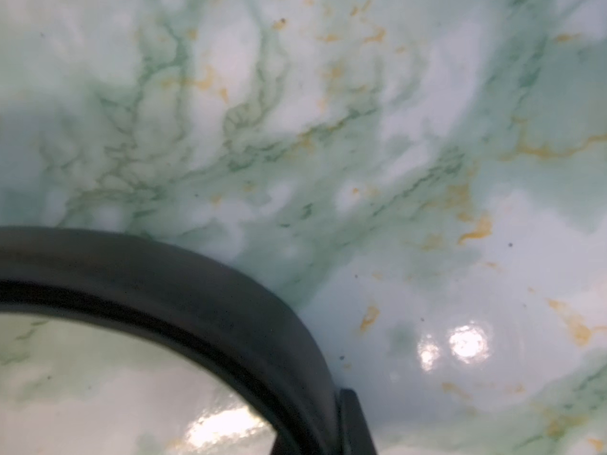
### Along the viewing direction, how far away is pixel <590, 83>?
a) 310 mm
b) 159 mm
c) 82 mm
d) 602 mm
c)

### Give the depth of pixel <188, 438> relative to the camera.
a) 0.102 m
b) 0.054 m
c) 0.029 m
a)

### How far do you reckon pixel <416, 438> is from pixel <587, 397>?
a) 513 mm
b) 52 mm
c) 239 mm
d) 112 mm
b)

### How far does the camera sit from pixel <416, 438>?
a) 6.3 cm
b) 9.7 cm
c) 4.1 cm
b)

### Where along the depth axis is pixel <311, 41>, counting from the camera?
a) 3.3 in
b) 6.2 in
a)

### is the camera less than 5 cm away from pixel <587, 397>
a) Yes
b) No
b)

